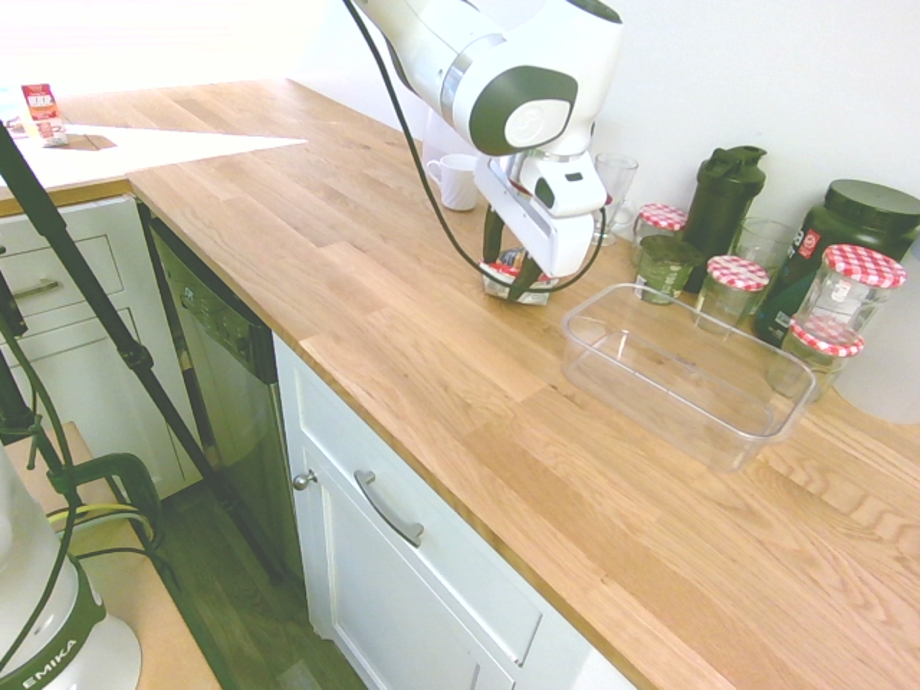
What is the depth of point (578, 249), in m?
0.604
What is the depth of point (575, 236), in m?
0.590
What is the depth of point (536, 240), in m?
0.628
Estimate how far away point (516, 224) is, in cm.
65.6
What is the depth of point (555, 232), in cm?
58.3
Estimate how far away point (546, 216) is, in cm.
58.6
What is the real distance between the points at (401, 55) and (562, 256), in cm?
25.4
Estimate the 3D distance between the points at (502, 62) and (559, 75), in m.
0.055
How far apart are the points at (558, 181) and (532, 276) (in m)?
0.141
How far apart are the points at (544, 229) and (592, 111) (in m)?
0.129
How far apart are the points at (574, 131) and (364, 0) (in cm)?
22.5
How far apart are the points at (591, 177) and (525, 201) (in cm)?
8.1
